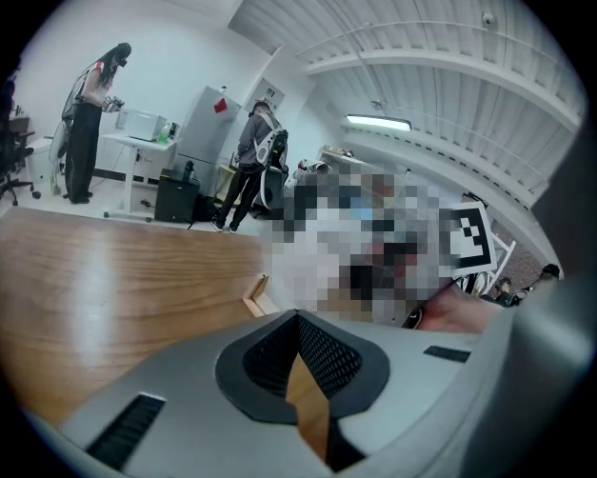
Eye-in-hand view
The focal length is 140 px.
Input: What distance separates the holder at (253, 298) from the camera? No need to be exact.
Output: 245 mm
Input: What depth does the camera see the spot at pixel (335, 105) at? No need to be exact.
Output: 2452 mm
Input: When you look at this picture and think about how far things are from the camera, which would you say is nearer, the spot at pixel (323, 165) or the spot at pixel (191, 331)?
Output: The spot at pixel (191, 331)
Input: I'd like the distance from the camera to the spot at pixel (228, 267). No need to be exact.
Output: 302 mm
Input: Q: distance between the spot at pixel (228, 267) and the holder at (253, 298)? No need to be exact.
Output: 106 mm
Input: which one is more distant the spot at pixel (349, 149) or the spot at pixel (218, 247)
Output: The spot at pixel (349, 149)
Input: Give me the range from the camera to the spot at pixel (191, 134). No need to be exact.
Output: 1152 mm
